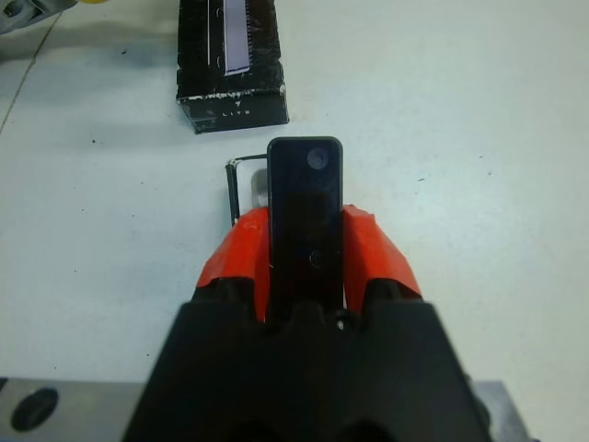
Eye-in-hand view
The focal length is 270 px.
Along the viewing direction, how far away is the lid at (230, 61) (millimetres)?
About 138 mm from the camera.
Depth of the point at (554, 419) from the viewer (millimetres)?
It's roughly 114 mm from the lens.
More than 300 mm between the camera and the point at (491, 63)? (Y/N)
N
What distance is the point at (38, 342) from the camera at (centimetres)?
Roughly 12.9 cm from the viewpoint.
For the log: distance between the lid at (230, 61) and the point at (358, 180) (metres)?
Straight line: 0.089 m.
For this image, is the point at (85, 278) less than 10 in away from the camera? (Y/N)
Y
